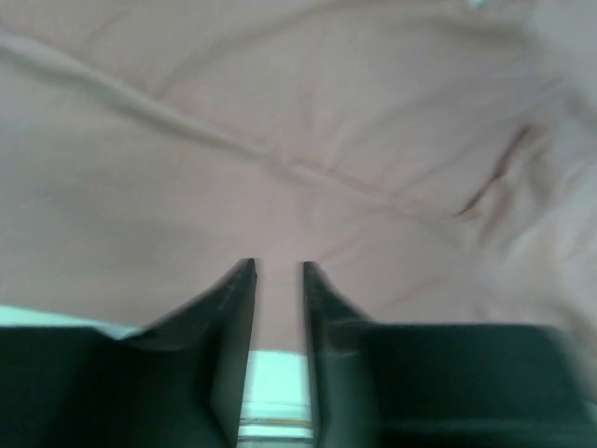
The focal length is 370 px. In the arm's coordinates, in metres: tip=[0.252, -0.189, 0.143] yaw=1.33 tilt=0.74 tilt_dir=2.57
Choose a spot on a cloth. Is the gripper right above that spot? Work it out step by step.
Cloth: pixel (403, 145)
Where the gripper would land: (237, 218)
Gap right in the image ≈ 0.132 m
Gap up in the image ≈ 0.053 m
Image right, in the arm's axes = (cos(yaw), sin(yaw)) = (cos(1.33), sin(1.33)) = (0.238, 0.971)
Image up, in the arm's axes = (-sin(yaw), cos(yaw)) = (-0.971, 0.238)
Move = gap right · image right + gap up · image up = 0.132 · (0.238, 0.971) + 0.053 · (-0.971, 0.238) = (-0.020, 0.141) m
Goal = tip + move = (0.252, -0.189) + (-0.020, 0.141) = (0.232, -0.048) m
Length of the move = √((-0.020)² + 0.141²) = 0.142 m
Lined up (within 0.02 m)? 0.142 ≥ 0.02, so no
